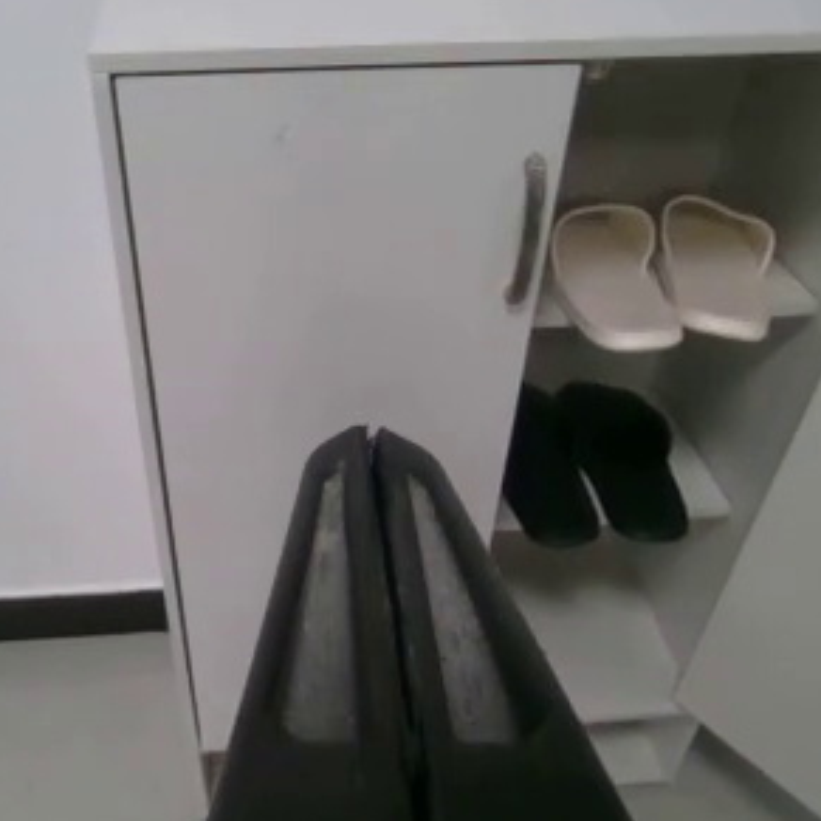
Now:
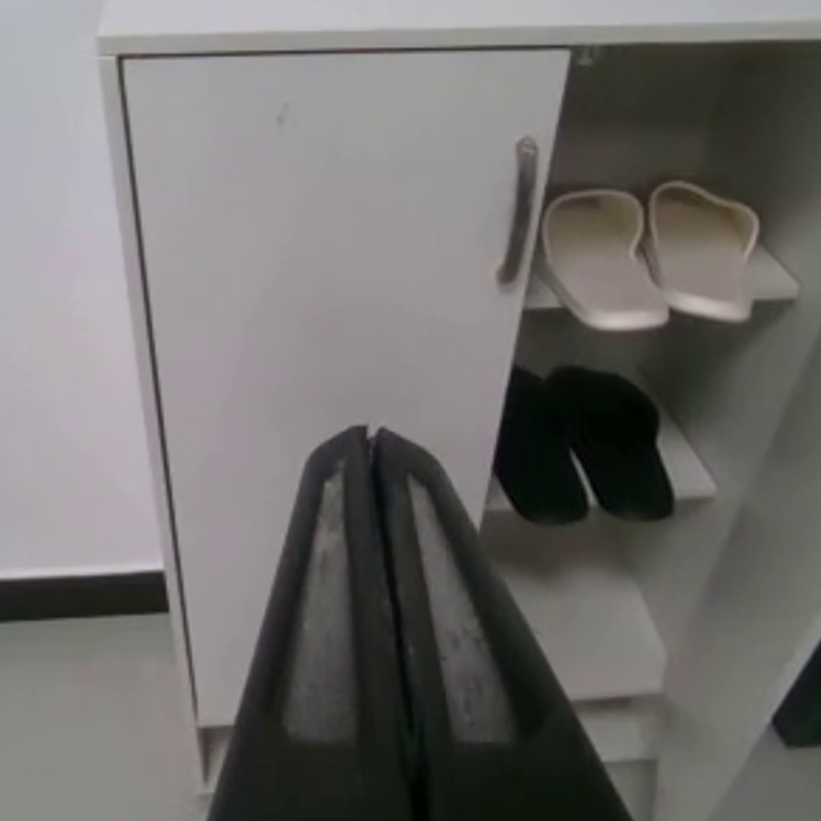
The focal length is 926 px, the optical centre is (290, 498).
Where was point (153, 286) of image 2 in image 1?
[150, 308]
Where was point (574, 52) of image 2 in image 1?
[585, 66]
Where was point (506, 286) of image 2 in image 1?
[514, 306]
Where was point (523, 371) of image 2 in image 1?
[532, 388]
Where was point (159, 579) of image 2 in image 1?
[158, 597]
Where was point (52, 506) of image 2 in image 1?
[53, 525]
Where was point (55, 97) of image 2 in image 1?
[52, 112]
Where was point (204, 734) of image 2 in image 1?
[208, 758]
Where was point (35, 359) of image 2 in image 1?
[34, 377]
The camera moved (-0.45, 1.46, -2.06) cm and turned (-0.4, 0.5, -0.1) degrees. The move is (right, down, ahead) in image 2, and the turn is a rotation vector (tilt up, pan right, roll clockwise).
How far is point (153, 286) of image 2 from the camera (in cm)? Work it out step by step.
Match in image 1: (150, 308)
Lens distortion: small
With the camera's turn undone = (150, 308) rotated by (0.4, -0.5, 0.1) degrees = (142, 301)
Shift in y = 301 − 286 = 15 px
Pixels from centre = 301 − 498 = -197 px
Depth = (focal length × move down − pixels from centre × move ahead) / shift = (926 × 1.46 − (-197) × (-2.06)) / 15 = (1351.96 − 405.82) / 15 = 946.14 / 15 = 63.1 cm
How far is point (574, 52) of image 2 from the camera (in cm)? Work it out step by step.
Match in image 1: (585, 66)
Lens distortion: small
With the camera's turn undone = (585, 66) rotated by (0.4, -0.5, 0.1) degrees = (578, 60)
Shift in y = 60 − 52 = 8 px, too small to triangulate
Estimated depth ≈ 59.0 cm
